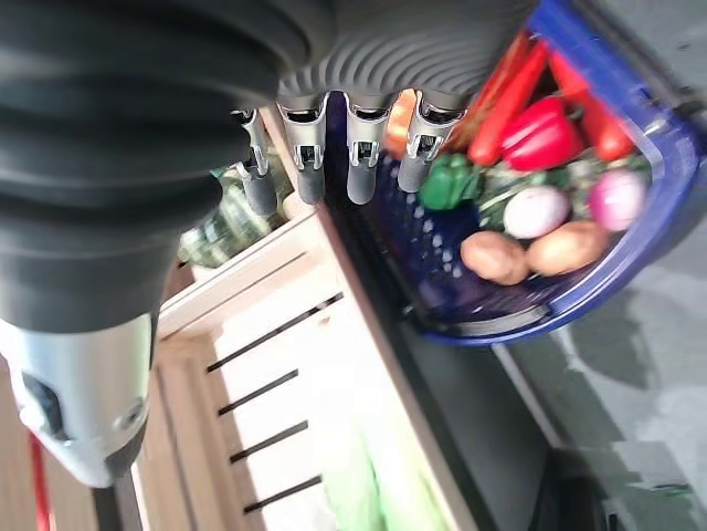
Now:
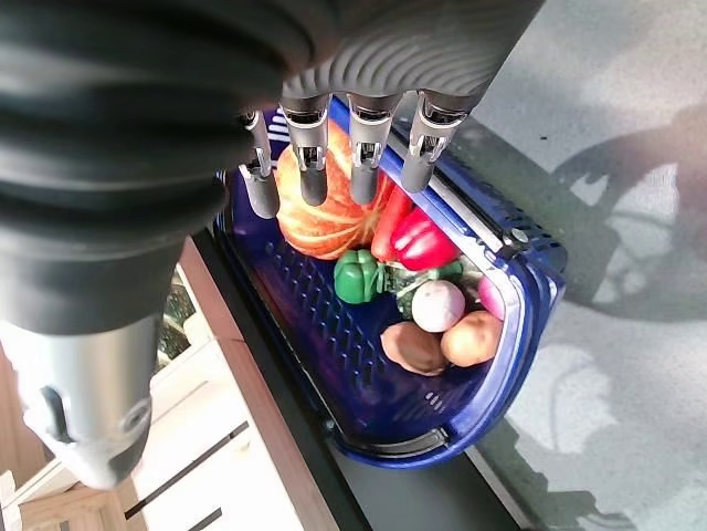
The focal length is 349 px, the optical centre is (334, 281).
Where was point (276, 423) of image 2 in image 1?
[364, 297]
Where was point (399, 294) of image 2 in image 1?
[485, 206]
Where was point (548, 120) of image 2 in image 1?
[690, 27]
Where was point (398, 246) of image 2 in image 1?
[506, 144]
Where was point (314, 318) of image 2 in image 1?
[397, 220]
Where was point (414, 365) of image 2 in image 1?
[490, 274]
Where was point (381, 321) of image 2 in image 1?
[464, 229]
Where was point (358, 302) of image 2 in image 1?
[441, 209]
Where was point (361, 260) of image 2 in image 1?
[454, 164]
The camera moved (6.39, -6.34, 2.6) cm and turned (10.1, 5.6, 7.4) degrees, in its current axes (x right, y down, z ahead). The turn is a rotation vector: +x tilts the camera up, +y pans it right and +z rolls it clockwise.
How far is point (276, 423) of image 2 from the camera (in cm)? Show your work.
Same point in image 1: (364, 297)
Lens distortion: small
Corrected for the turn = (364, 297) rotated by (-10.1, -5.6, -7.4) degrees = (336, 358)
Shift in y = 358 - 423 = -65 px
Pixels from centre = 358 - 281 = 77 px
Depth = (focal length · move down - pixels from centre · move ahead) / shift = (349 · (-6.34) - 77 · 2.6) / (-65) = (-2212.66 - 200.2) / (-65) = -2412.86 / (-65) = 37.1 cm
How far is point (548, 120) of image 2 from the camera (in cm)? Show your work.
Same point in image 1: (690, 27)
Lens distortion: too large to triangulate
Estimated depth ≈ 51.5 cm
